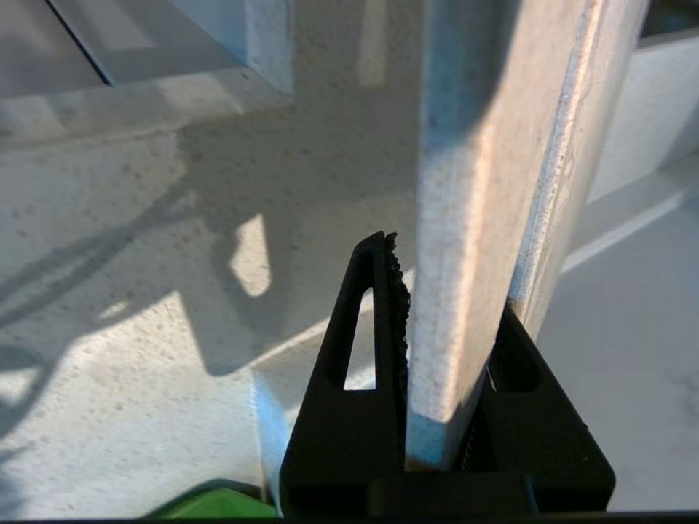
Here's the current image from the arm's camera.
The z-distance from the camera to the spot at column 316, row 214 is 23.5 centimetres.
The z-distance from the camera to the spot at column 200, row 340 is 24.8 centimetres.
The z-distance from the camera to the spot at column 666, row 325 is 44.0 centimetres.
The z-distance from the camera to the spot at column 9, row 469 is 23.6 centimetres.
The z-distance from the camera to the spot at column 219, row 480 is 35.0 centimetres.
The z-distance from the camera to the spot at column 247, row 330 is 26.3 centimetres.
